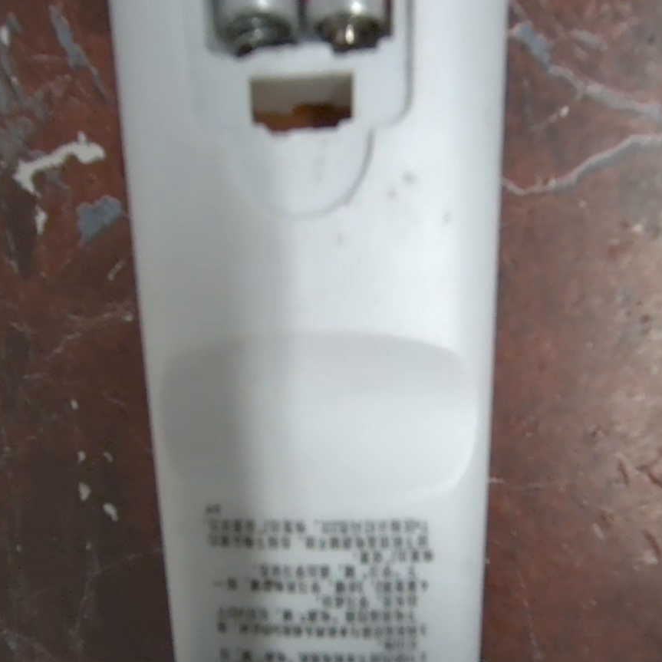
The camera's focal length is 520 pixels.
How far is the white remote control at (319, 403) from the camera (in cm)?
7.0
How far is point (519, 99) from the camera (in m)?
0.074
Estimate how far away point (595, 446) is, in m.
0.084
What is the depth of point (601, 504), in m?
0.086
